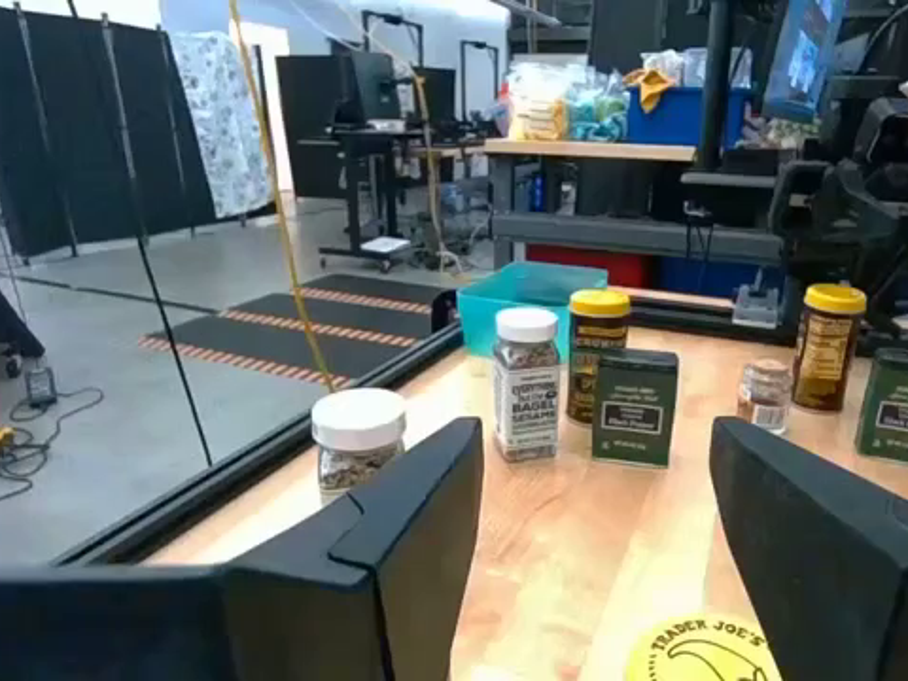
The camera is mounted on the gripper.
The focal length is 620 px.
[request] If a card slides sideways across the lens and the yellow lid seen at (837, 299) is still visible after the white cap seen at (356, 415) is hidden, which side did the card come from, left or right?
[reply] left
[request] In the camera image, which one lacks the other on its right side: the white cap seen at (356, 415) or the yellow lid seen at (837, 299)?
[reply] the yellow lid
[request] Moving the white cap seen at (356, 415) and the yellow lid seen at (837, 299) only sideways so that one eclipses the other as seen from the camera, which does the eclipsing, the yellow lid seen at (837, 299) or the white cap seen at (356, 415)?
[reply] the white cap
